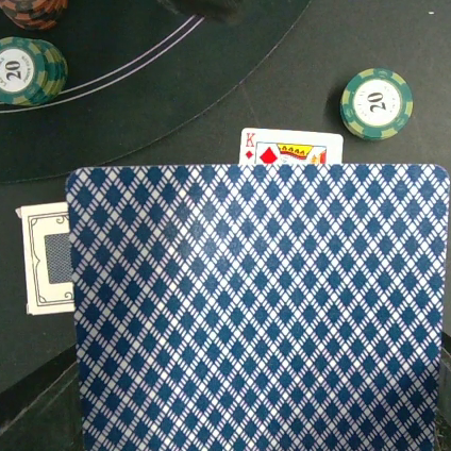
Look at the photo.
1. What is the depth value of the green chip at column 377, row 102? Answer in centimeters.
23.7 cm
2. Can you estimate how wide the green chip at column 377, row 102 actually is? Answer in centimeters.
4.0 cm
